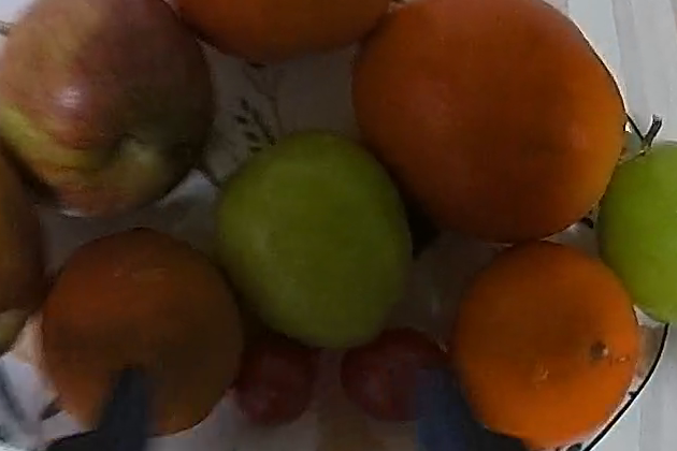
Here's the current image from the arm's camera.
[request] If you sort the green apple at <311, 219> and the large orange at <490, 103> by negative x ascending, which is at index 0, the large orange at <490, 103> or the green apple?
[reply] The large orange.
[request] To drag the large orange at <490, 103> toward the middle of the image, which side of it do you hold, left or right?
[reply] Left.
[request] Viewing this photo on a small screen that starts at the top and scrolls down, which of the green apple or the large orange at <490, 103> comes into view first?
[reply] The large orange.
